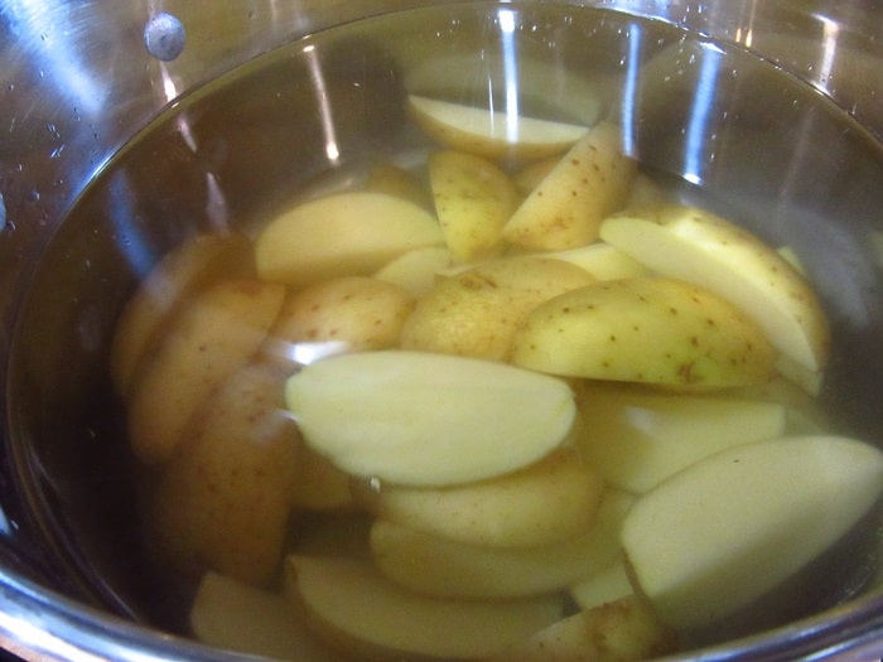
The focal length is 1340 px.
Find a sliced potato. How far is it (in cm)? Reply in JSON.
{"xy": [426, 416], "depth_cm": 39.1}
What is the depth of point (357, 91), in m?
0.544
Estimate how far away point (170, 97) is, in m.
0.546
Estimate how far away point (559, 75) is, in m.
0.545
